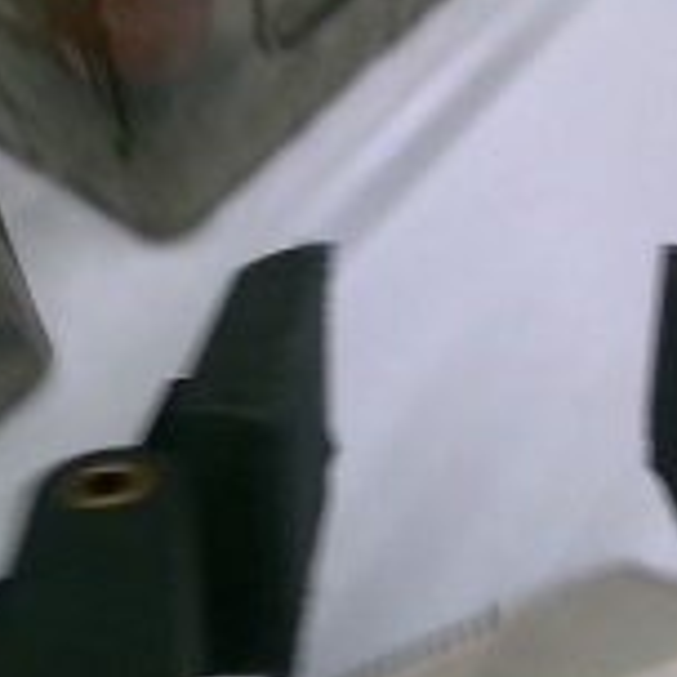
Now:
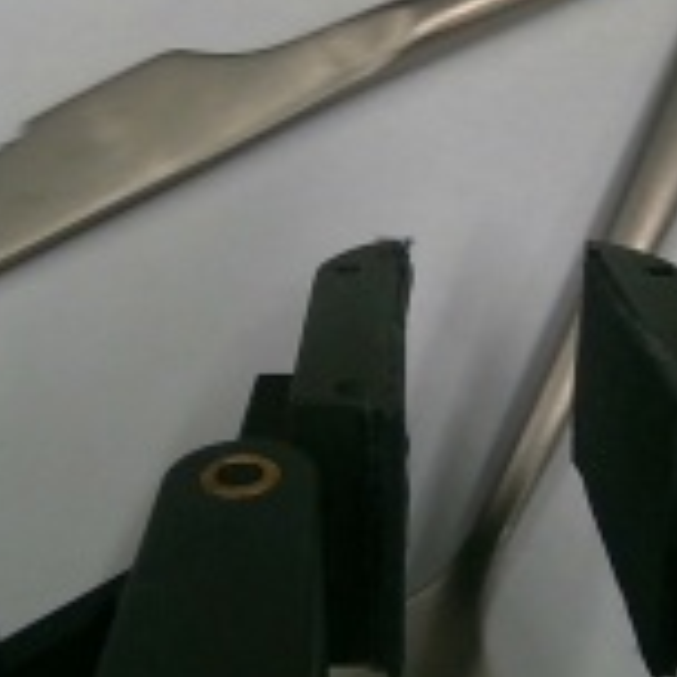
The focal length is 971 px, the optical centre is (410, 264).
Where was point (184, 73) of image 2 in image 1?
[635, 584]
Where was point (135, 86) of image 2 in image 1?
[593, 588]
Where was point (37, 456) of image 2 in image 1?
out of view
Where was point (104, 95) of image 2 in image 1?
[566, 591]
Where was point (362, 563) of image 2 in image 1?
on the gripper
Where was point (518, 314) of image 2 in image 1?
out of view
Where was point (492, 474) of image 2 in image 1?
out of view
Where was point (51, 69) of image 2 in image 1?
[519, 549]
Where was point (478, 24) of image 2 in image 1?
out of view
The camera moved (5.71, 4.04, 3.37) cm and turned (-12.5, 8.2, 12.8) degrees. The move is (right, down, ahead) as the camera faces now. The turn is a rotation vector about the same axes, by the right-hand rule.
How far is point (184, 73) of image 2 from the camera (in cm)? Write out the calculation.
Match in image 1: (635, 584)
Lens distortion: small
Without the rotation = (635, 584) rotated by (12.5, -8.2, -12.8) degrees = (525, 320)
Parallax in x = 525 - 184 = 341 px
Pixels from centre = 525 - 410 = 115 px
Depth = (focal length * move right - pixels from centre * move ahead) / parallax = (971 * 5.71 - 115 * 3.37) / 341 = (5544.41 - 387.55) / 341 = 5156.86 / 341 = 15.1 cm
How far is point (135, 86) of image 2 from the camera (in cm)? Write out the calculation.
Match in image 1: (593, 588)
Lens distortion: small
Without the rotation = (593, 588) rotated by (12.5, -8.2, -12.8) degrees = (488, 333)
Parallax in x = 488 - 135 = 353 px
Pixels from centre = 488 - 410 = 78 px
Depth = (focal length * move right - pixels from centre * move ahead) / parallax = (971 * 5.71 - 78 * 3.37) / 353 = (5544.41 - 262.86) / 353 = 5281.55 / 353 = 15.0 cm
